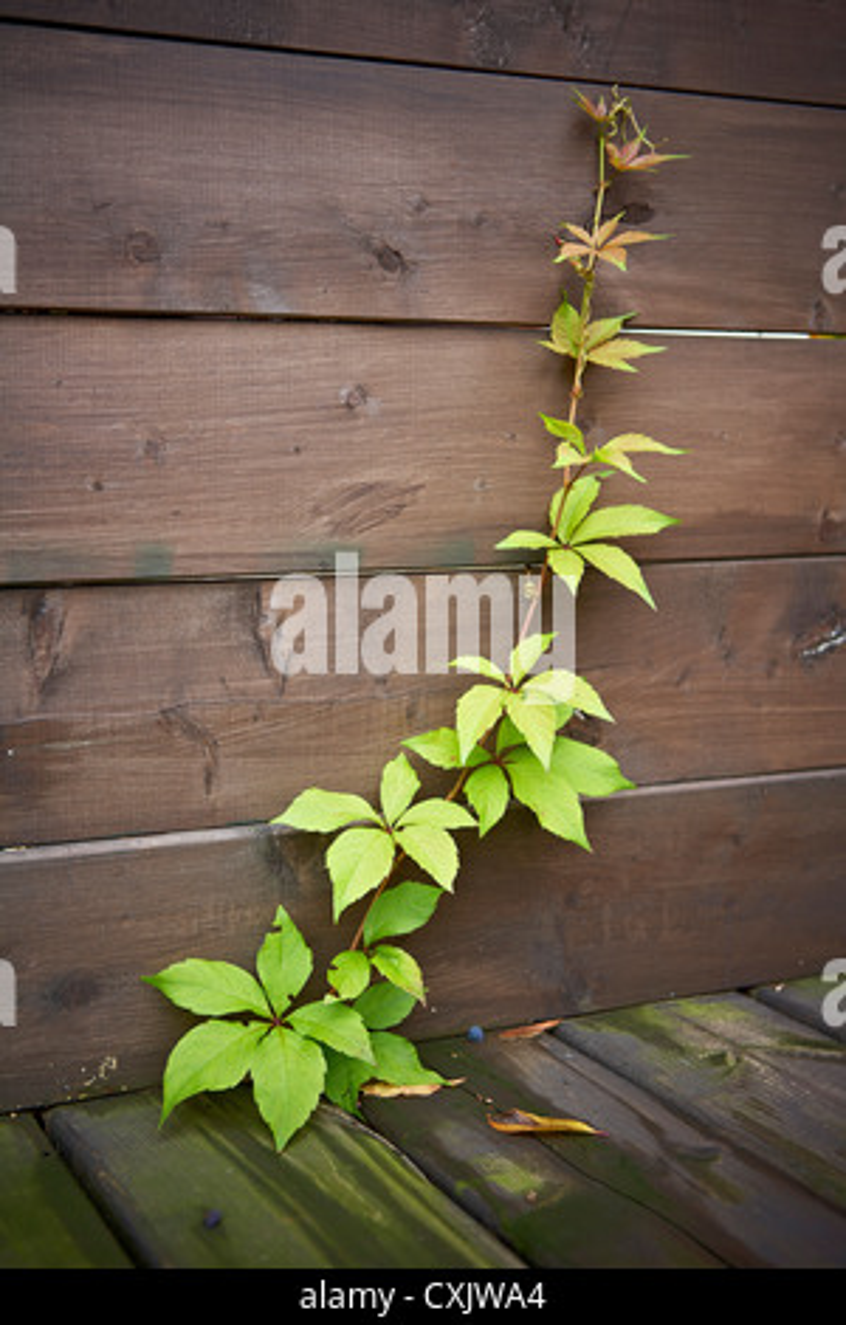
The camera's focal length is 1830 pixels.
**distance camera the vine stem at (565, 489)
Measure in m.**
0.939 m

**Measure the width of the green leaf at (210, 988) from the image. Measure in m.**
0.026 m

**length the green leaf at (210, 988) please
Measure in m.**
0.058 m

